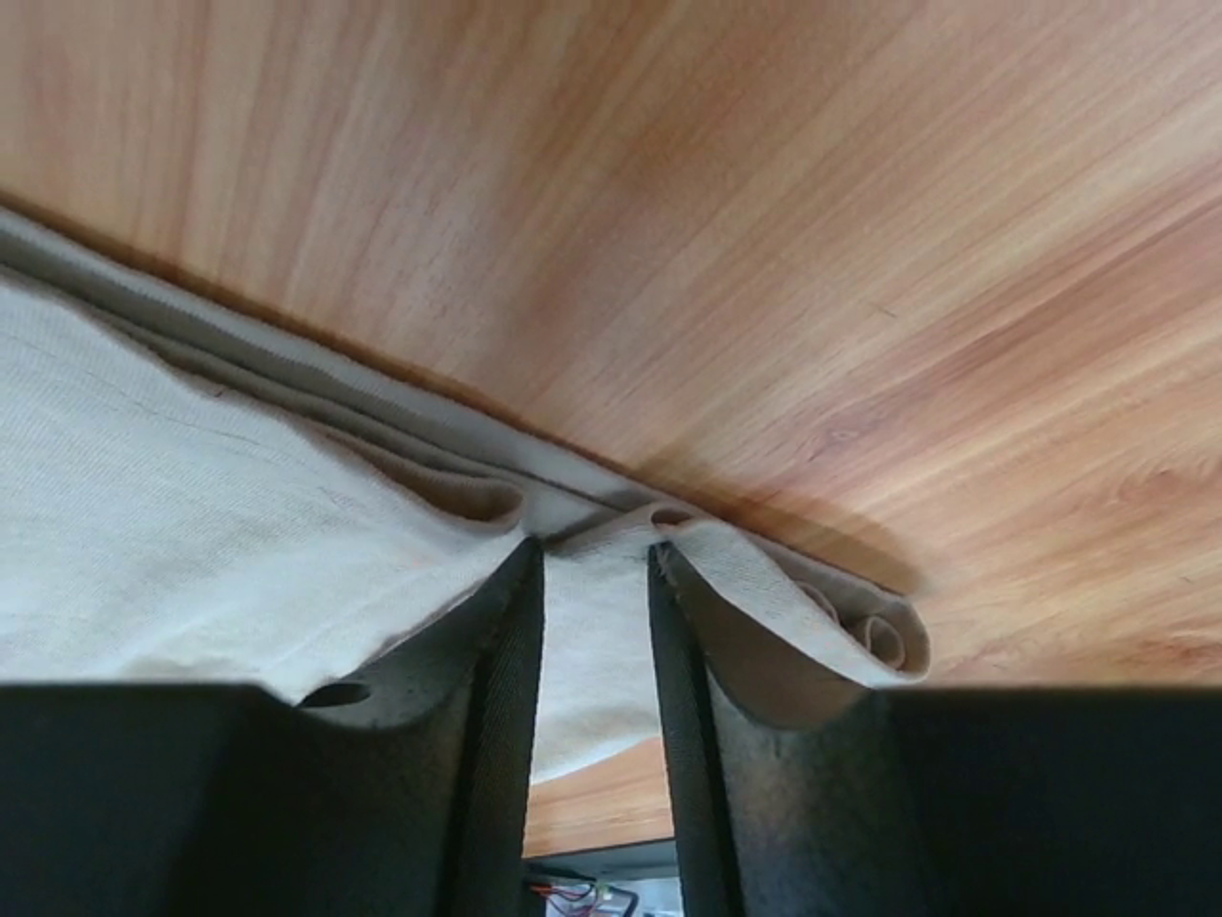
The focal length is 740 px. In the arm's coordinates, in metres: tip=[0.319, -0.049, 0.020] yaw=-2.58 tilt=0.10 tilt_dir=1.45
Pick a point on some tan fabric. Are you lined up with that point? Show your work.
Tan fabric: pixel (239, 505)
Going straight down, the gripper lands at: (597, 556)
Error right in the picture ≈ -0.066 m
Error up in the picture ≈ 0.018 m
Picture right, in the arm's axes = (cos(yaw), sin(yaw)) = (cos(-2.58), sin(-2.58)) = (-0.846, -0.533)
Picture up, in the arm's axes = (-sin(yaw), cos(yaw)) = (0.533, -0.846)
Move = error right * picture right + error up * picture up = -0.066 * (-0.846, -0.533) + 0.018 * (0.533, -0.846) = (0.065, 0.020) m
New position = tip + move = (0.319, -0.049) + (0.065, 0.020) = (0.384, -0.029) m
Length of the move = sqrt(0.065^2 + 0.020^2) = 0.068 m
Lined up (within 0.02 m)? 0.068 >= 0.02, so no
